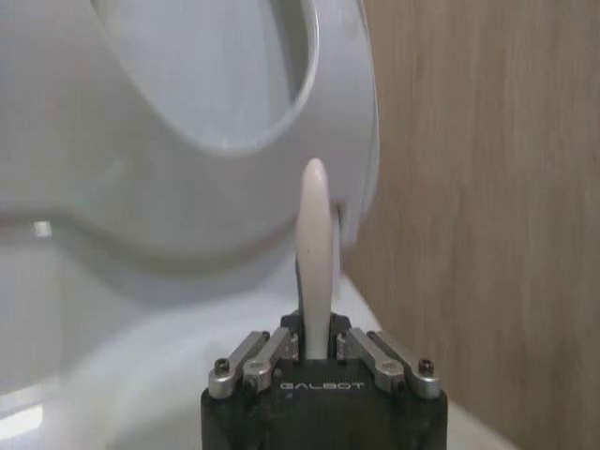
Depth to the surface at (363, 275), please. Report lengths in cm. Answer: 75.3 centimeters.
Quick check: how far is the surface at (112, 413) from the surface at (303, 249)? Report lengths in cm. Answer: 13.5 centimeters.
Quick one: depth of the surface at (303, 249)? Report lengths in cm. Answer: 16.9 centimeters.
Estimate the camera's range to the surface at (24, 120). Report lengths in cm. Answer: 16.4 centimeters.
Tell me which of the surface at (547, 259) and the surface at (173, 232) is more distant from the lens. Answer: The surface at (547, 259).
